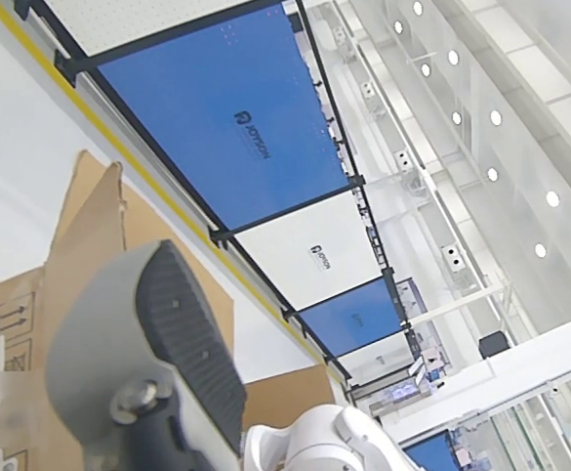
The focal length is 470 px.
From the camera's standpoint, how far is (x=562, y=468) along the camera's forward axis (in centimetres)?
832.4

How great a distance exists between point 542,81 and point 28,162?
10119 millimetres

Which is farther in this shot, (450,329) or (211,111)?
(450,329)

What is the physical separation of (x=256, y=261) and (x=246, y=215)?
1.841 ft

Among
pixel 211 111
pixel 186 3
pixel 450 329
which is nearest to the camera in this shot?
pixel 186 3

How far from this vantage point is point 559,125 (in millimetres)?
8656

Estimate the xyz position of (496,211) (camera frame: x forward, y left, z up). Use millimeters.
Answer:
(10524, -4989, 610)

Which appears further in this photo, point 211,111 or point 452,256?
point 452,256

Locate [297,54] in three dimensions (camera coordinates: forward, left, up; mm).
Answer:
(2644, -63, 988)

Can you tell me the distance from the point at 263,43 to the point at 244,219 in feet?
4.378

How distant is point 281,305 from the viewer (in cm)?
458.2

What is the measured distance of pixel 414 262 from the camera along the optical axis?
1018.1 centimetres

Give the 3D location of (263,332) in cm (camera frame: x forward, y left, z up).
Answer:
(389.9, 17.5, -77.9)

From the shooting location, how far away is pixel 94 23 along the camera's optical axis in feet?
7.887

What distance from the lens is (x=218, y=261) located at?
3.498 m

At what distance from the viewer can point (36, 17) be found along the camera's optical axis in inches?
96.15

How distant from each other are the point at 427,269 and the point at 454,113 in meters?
4.250

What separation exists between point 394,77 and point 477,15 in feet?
8.383

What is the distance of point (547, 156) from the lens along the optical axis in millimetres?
9096

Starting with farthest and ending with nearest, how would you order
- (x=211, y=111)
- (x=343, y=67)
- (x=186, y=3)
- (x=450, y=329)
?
(x=343, y=67)
(x=450, y=329)
(x=211, y=111)
(x=186, y=3)

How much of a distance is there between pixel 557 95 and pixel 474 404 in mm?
6656

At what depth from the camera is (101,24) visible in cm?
241.3

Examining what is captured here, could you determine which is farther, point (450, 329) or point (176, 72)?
point (450, 329)
